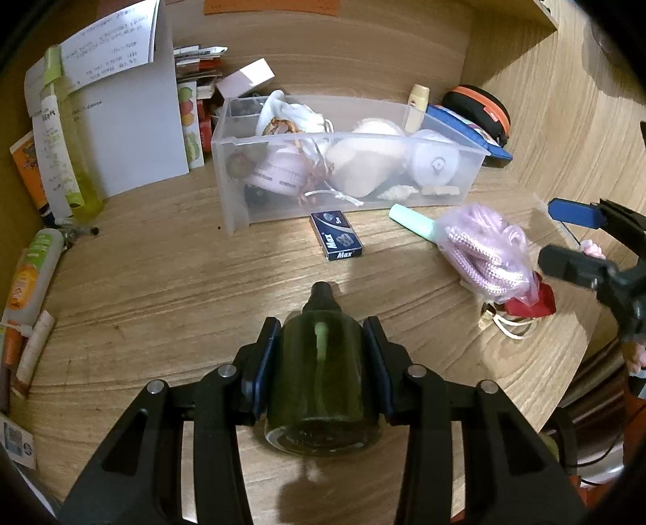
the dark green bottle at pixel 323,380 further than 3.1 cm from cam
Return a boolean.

True

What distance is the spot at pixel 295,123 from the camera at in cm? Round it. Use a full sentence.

From where the picture was taken, the spot at pixel 295,123 is about 20 cm away.

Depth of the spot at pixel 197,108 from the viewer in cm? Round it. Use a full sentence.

In camera coordinates, the spot at pixel 197,108 has a depth of 22 cm.

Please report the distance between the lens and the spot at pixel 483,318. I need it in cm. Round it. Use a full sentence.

The camera is separated from the spot at pixel 483,318 by 15 cm.

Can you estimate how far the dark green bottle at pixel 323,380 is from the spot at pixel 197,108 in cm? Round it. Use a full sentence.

The distance separating the spot at pixel 197,108 and the dark green bottle at pixel 323,380 is roughly 30 cm.

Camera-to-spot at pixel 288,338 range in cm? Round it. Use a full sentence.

The spot at pixel 288,338 appears at a camera distance of 9 cm.

